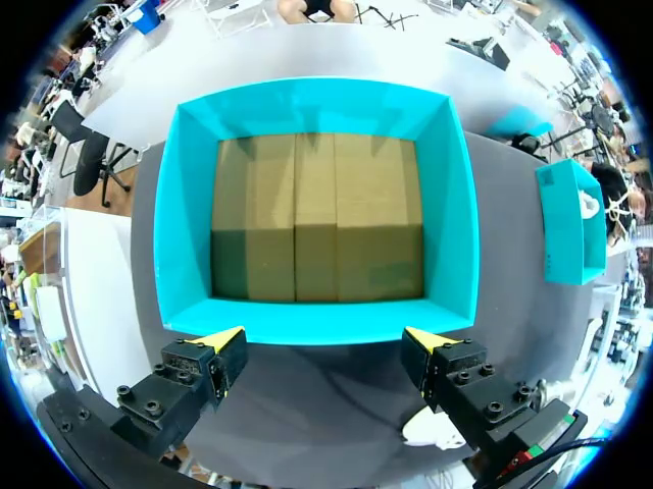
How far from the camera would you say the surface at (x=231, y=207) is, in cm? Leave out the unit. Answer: 33.1
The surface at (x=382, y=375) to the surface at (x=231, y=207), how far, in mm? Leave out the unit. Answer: 400
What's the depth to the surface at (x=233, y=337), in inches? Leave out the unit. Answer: 3.6
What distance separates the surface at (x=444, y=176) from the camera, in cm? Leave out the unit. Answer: 25.4
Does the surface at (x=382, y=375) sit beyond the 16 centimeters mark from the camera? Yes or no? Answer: yes
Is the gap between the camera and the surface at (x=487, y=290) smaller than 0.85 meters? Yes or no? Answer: yes
